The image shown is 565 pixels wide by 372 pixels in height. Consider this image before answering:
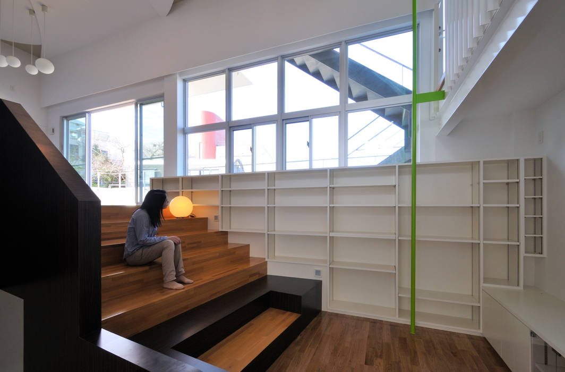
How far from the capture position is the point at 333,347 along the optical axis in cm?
255

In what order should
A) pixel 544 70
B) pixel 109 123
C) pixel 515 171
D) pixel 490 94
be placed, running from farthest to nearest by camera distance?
pixel 109 123 > pixel 515 171 > pixel 490 94 > pixel 544 70

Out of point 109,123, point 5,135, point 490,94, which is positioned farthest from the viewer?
point 109,123

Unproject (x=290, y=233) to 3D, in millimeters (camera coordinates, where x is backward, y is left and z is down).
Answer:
(-3680, -106, 649)

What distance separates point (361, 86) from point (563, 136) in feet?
7.52

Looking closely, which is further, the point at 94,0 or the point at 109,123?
the point at 109,123

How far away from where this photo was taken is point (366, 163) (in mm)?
3852

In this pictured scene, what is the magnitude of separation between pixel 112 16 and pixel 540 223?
7406 millimetres

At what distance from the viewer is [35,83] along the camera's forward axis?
22.3ft

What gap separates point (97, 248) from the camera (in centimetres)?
96

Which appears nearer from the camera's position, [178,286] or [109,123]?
[178,286]

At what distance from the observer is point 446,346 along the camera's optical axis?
102 inches

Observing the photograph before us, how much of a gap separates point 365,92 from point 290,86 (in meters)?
1.23

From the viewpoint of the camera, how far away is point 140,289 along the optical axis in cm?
242

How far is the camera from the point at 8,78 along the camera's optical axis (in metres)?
6.25

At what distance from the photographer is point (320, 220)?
3840mm

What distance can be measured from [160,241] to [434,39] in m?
3.86

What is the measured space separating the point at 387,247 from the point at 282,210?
5.11 feet

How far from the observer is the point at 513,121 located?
301 cm

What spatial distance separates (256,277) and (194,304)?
1.18 m

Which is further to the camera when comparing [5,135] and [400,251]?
[400,251]

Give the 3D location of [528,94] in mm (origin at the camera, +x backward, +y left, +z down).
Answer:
(-2482, -2295, -854)

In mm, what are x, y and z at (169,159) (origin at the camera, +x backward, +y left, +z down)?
(-5223, 2224, -516)
